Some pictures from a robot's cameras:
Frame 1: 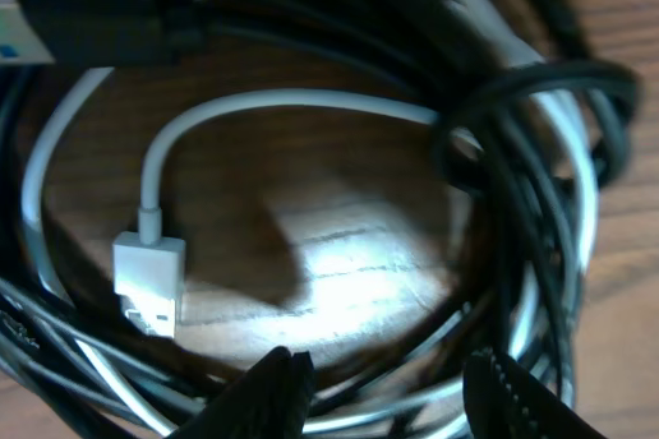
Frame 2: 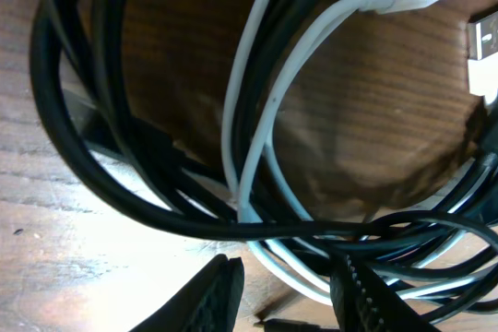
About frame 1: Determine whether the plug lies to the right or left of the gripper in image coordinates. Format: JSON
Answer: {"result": "left"}
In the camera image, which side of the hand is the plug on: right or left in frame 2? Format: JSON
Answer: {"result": "right"}
